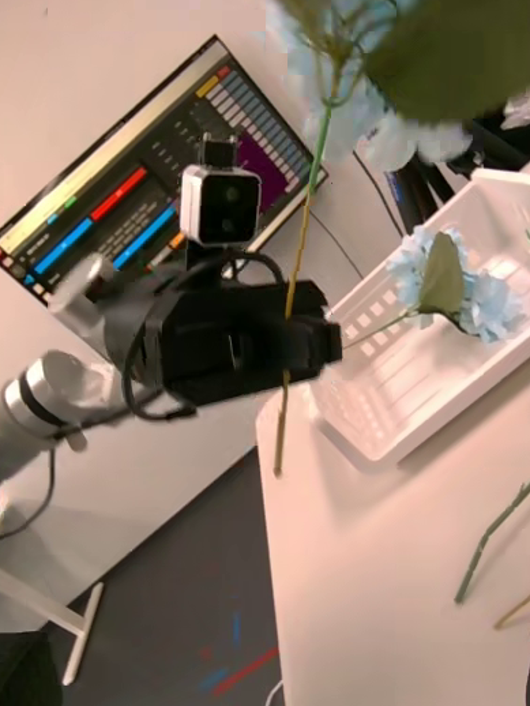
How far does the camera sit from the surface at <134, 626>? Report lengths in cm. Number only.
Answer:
241.9
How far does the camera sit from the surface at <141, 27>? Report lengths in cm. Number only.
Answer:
210.0
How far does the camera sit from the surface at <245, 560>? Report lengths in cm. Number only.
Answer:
213.8
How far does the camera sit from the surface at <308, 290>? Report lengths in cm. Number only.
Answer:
33.3
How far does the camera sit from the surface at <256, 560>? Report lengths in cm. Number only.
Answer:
208.3
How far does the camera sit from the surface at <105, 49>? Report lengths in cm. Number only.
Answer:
210.8
